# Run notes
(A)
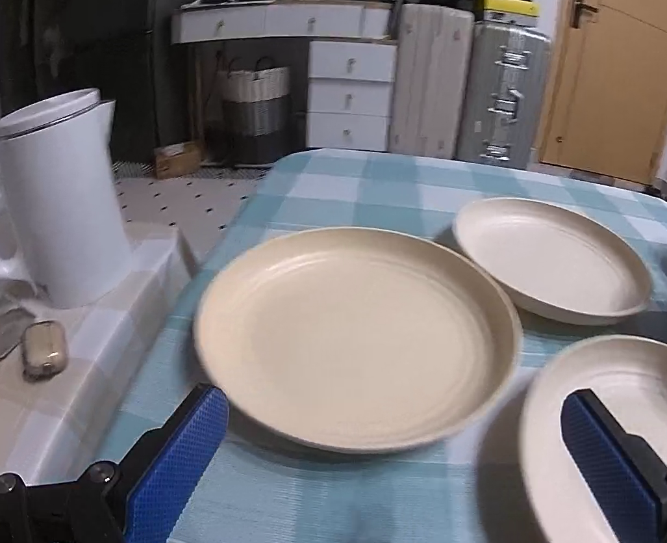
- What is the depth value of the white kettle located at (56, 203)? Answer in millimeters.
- 407 mm or so.
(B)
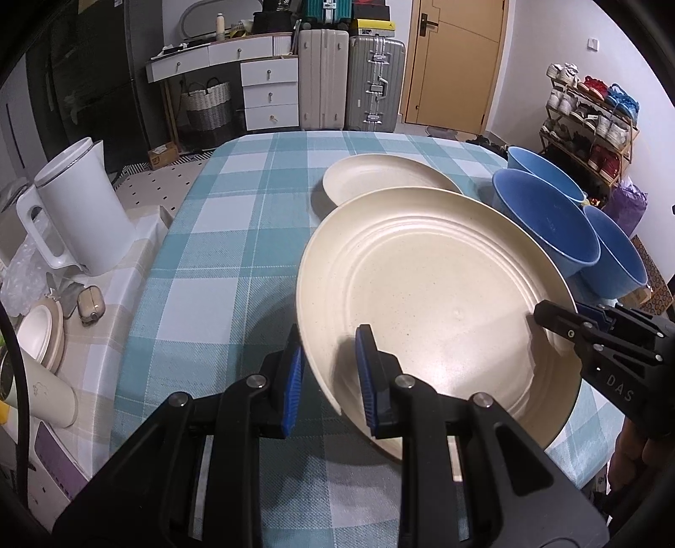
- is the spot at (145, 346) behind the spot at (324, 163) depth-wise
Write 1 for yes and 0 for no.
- 0
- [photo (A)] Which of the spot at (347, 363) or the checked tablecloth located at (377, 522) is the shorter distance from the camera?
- The checked tablecloth located at (377, 522) is closer to the camera.
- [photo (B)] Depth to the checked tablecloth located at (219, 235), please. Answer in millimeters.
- Looks like 340 mm.
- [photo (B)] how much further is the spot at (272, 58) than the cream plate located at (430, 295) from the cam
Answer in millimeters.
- My estimate is 1247 mm.
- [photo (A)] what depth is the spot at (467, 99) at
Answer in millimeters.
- I'd estimate 1820 mm.
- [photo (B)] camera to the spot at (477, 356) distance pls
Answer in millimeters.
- The spot at (477, 356) sits about 157 mm away.
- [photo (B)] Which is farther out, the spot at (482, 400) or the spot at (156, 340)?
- The spot at (156, 340) is farther.
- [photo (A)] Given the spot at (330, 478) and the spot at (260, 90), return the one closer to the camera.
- The spot at (330, 478) is closer.
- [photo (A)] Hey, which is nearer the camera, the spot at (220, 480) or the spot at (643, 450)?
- I'd say the spot at (643, 450).
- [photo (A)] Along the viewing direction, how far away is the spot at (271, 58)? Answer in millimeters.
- The depth is 2050 mm.
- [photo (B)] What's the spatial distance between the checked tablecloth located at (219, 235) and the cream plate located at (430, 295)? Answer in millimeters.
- Approximately 286 mm.
